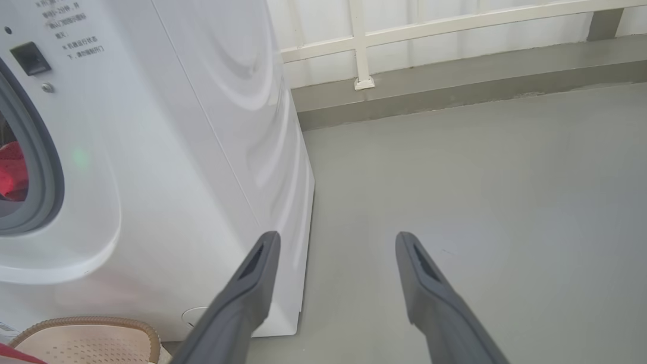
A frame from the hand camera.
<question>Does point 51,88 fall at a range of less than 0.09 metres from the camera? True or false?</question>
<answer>false</answer>
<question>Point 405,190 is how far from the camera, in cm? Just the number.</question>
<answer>64.6</answer>
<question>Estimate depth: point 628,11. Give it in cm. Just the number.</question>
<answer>86.7</answer>
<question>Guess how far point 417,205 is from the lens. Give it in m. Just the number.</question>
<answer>0.604</answer>
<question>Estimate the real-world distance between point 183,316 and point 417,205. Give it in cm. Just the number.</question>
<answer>46.6</answer>
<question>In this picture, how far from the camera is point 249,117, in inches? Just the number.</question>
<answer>13.7</answer>
